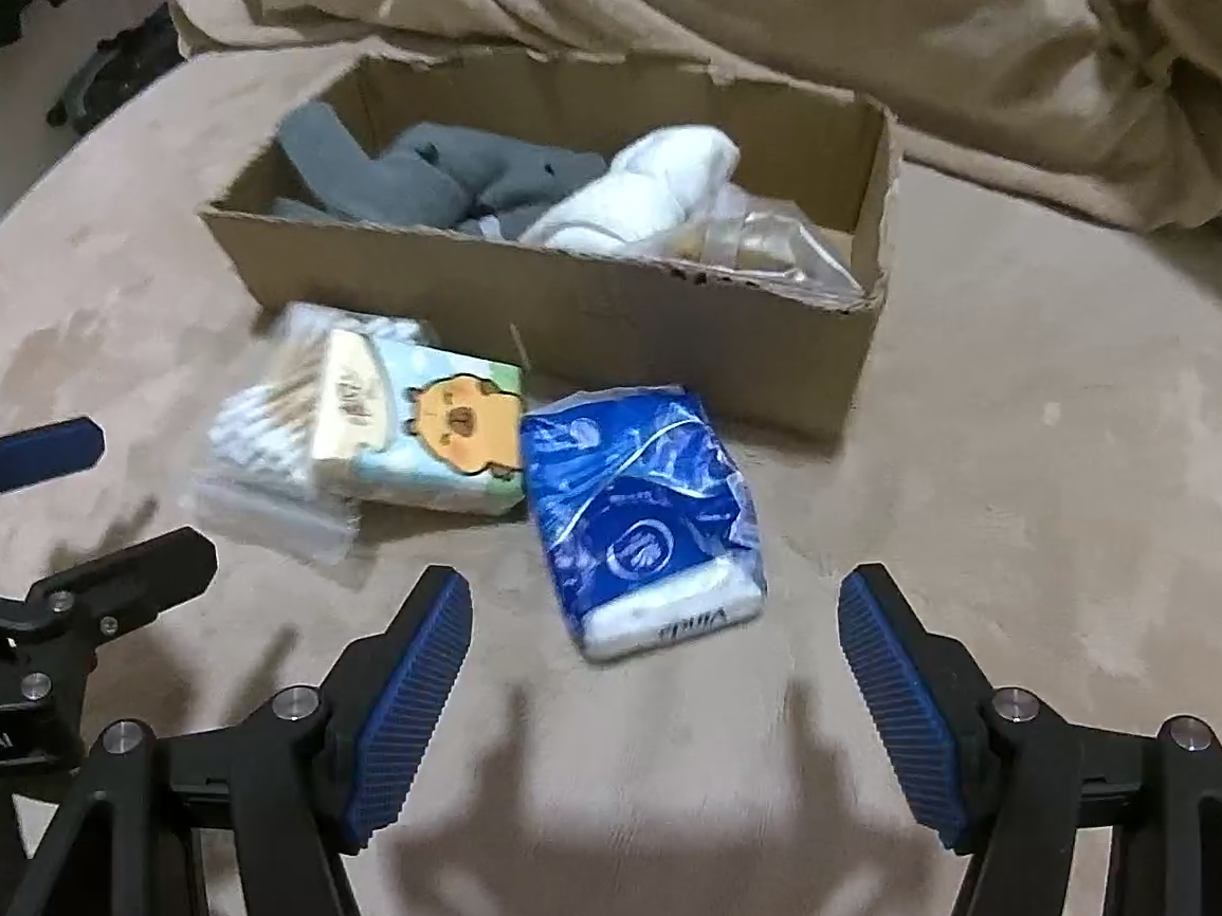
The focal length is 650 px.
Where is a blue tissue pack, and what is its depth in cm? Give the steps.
Location: (644, 524)
Endpoints: (603, 391), (684, 639)
Apparent span = √((684 − 603)² + (639 − 391)²) = 261 px
Physical span ≈ 7.7 cm
Distance = focal length × physical span / apparent span = 650 × 7.7 / 261 = 19.2 cm
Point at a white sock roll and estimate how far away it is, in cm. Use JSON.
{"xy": [655, 185], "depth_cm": 22.3}
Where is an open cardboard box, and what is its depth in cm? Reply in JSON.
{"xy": [560, 301], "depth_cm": 19.2}
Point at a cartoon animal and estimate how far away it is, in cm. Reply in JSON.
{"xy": [443, 428], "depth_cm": 18.0}
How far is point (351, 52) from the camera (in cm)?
43.8
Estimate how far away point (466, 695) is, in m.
0.169
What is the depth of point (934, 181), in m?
0.321
